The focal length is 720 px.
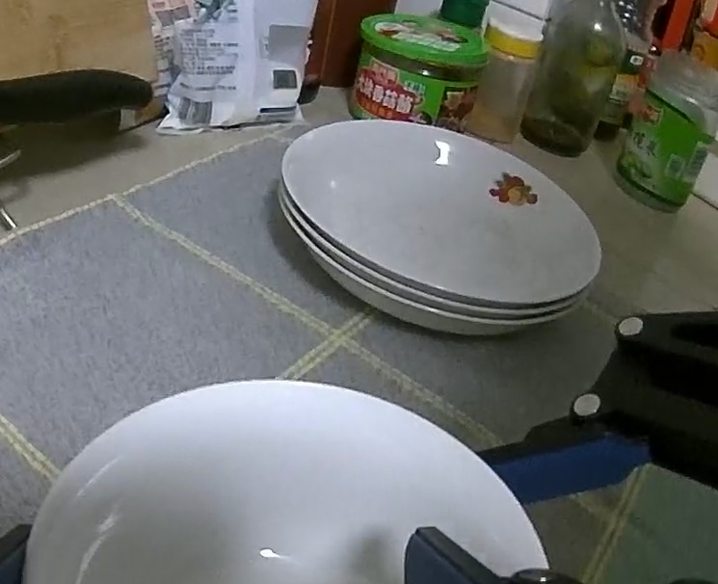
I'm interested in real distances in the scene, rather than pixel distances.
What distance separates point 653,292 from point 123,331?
0.339m

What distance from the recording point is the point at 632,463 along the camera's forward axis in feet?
0.518

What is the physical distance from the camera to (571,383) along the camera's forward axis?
356 mm

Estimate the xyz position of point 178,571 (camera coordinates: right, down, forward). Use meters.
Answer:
(-0.040, 0.064, 0.151)

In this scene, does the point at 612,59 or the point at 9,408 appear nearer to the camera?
the point at 9,408

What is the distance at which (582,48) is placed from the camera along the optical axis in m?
0.560

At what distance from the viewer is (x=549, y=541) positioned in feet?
0.889

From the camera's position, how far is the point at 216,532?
159mm

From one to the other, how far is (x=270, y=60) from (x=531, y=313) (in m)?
0.266

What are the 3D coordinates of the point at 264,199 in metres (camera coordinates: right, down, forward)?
(-0.055, -0.055, 0.424)

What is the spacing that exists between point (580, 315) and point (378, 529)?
0.275m

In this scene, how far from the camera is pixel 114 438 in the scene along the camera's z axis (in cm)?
14.7

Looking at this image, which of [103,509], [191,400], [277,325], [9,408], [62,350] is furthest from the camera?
[277,325]

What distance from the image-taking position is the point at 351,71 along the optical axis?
614mm

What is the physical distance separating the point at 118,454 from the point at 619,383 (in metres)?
0.118

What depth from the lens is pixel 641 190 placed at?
1.862 ft

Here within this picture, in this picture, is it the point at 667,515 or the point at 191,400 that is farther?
the point at 667,515

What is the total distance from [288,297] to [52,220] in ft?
0.429

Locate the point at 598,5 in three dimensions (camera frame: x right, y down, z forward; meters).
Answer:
(0.205, -0.237, 0.540)

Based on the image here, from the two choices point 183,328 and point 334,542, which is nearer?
point 334,542

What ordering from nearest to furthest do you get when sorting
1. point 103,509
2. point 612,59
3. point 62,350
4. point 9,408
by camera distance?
point 103,509, point 9,408, point 62,350, point 612,59

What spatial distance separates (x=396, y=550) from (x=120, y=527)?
0.218 ft

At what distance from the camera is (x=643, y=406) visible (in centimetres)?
15.6
